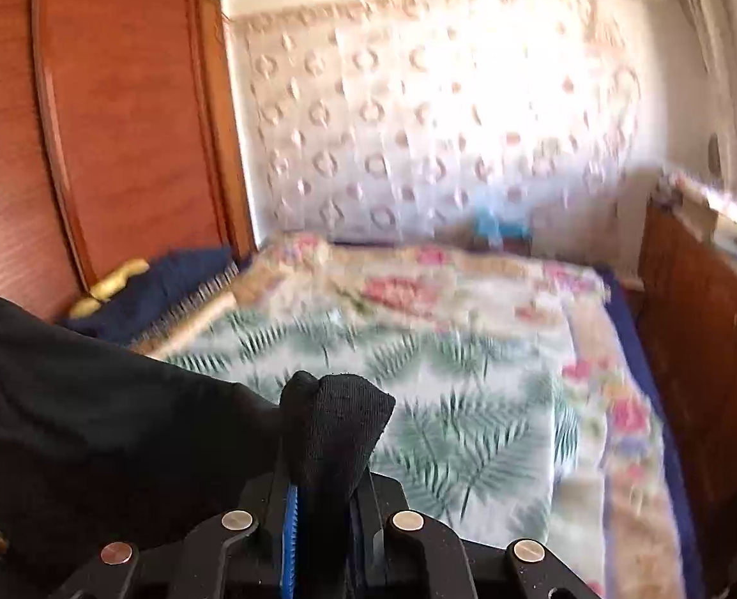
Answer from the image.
What is the depth value of the surface at (119,132) (centimetres)? Tell me briefly.
Roughly 100.6 centimetres.
Estimate the camera's range to the surface at (407,451). Give it in centimetres. Tell me briefly.
About 37.7 centimetres from the camera.
Guess how far the surface at (456,167) is from the lens. Give it in centimetres. Tell me briefly.
The depth is 209.9 centimetres.
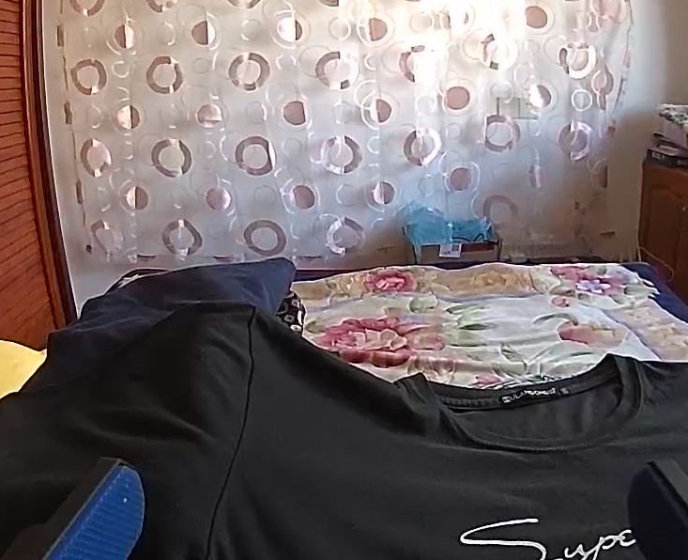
What is the depth value of the surface at (481,276) (centimetres)? Tell me briefly.
Roughly 148.9 centimetres.
Estimate the camera's range to the surface at (554,313). Give it in centimetres. Tell me briefly.
About 128.7 centimetres from the camera.
Guess how far the surface at (142,65) is from the lens. Give it in centimetres. Tell me briefly.
The depth is 197.2 centimetres.
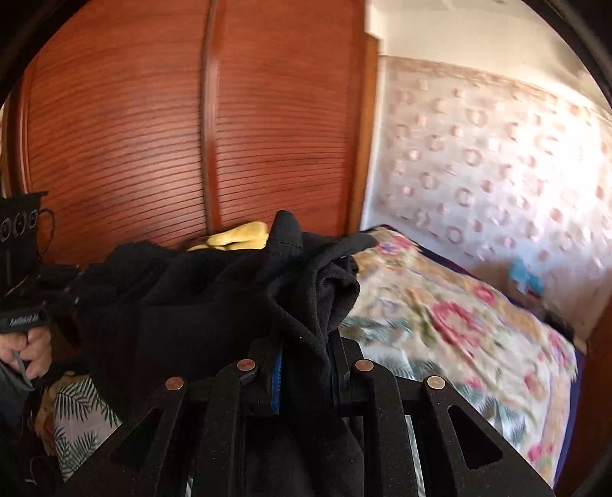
What is the depth value of the surface at (453,195) (centimetres)? Tell me briefly.
Roughly 158.0 centimetres.
Estimate the camera's range to the surface at (399,175). Give it in centimetres. Tell me briefly.
About 189.9 centimetres from the camera.
Guess how far the surface at (397,72) is from the lens. Give it in centimetres. Tell me briefly.
The depth is 146.7 centimetres.
